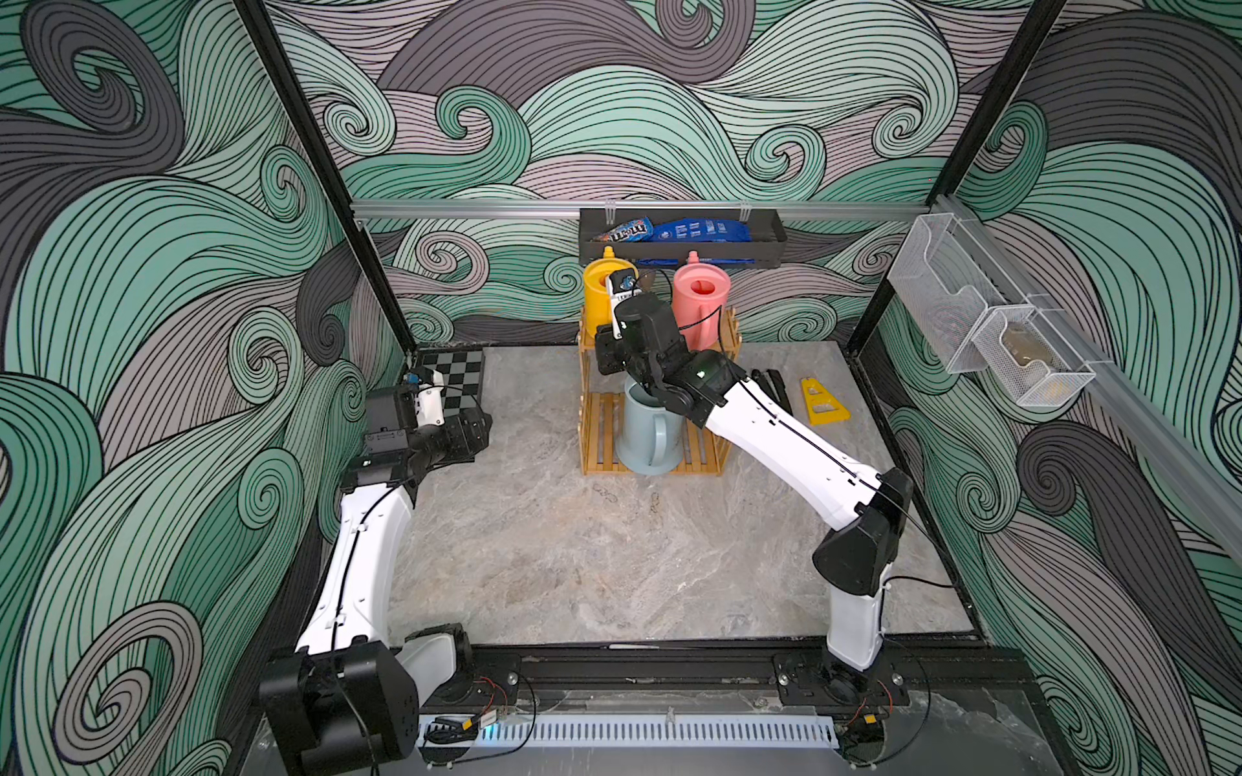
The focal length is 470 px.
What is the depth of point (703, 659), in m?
0.781
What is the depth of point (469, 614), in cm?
81.8
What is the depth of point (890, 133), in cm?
87.2
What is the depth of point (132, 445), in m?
0.550
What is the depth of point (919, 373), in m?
1.034
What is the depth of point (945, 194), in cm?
92.0
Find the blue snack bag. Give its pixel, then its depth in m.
(682, 230), 0.942 m
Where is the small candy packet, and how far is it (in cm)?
(636, 230), 93.4 cm
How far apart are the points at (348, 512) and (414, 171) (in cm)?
71.0
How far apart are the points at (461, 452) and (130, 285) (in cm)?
43.3
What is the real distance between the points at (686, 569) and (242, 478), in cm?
74.0
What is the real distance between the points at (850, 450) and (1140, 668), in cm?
50.6
